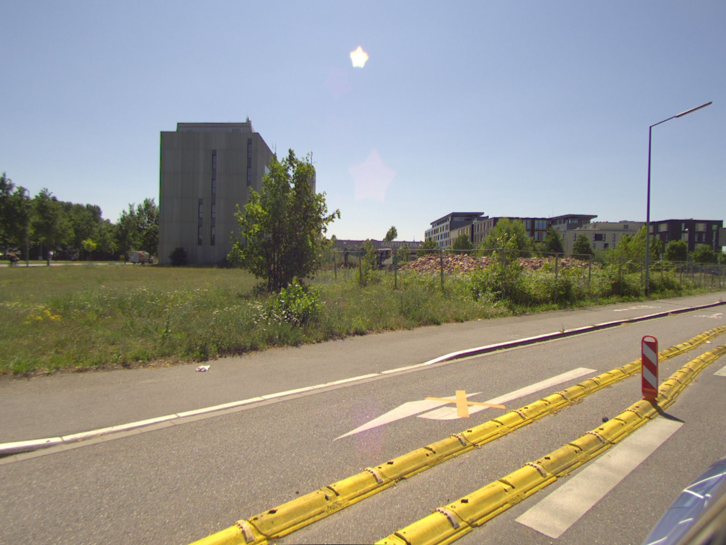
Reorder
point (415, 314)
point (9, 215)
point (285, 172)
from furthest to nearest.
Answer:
point (9, 215)
point (285, 172)
point (415, 314)

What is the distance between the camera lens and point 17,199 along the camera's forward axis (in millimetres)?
49199

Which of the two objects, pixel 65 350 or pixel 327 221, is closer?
pixel 65 350

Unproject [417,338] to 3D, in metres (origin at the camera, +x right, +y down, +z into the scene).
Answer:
(1.05, 1.25, 8.98)

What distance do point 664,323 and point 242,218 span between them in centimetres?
1396

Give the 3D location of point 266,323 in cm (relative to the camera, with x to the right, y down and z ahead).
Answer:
(-186, 93, 853)

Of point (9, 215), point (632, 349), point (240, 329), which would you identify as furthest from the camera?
point (9, 215)

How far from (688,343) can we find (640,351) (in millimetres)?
1325

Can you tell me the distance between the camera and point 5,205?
48.2 meters

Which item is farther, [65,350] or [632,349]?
[632,349]

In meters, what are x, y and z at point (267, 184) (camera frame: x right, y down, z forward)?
(-3.60, -3.19, 16.77)

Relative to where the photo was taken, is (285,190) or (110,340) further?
(285,190)

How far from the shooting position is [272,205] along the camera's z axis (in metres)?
15.8

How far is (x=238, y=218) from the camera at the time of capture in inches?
664

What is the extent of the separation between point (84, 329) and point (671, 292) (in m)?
27.9

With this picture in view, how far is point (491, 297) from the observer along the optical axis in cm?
1401

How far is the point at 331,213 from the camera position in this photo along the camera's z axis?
1680cm

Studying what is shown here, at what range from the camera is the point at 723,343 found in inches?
386

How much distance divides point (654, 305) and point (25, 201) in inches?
2403

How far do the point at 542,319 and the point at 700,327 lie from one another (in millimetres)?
4025

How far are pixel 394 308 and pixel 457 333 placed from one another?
2.50 metres

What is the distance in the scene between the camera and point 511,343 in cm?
894

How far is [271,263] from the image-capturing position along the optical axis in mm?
17897
